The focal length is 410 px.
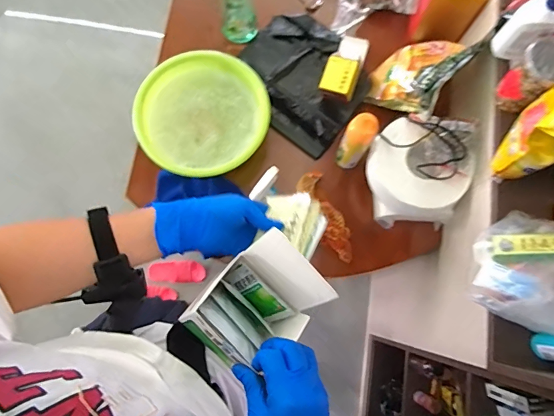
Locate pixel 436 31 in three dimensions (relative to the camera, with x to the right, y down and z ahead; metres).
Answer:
(0.438, -0.483, 1.134)

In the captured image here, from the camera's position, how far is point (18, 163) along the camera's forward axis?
80.52 inches

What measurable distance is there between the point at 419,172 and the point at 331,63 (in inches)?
14.15

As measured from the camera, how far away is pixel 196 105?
3.542 ft

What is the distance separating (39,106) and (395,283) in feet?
6.00

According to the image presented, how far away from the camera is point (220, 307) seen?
41.3 centimetres

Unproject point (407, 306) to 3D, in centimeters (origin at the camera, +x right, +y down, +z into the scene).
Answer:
(41.1, 30.9, 129.6)

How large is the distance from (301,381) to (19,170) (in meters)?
2.17

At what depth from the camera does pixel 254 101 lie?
105.7cm

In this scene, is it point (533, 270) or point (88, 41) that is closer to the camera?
point (533, 270)

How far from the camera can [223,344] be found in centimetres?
39.2

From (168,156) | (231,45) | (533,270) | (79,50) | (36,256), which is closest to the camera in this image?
(36,256)

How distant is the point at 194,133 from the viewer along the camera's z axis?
106.5 cm

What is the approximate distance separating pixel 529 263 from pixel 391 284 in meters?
0.71

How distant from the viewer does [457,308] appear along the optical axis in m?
1.05

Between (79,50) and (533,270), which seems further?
(79,50)

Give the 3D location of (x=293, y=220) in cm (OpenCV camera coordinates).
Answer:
(2.0, 1.5, 50.2)

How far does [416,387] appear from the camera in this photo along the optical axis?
1.19m

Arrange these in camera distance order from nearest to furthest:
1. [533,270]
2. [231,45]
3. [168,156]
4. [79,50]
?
[533,270]
[168,156]
[231,45]
[79,50]

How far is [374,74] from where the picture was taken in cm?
110.9

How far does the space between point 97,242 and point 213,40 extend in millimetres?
985

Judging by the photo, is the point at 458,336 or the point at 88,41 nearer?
the point at 458,336

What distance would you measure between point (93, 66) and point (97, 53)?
0.07 m
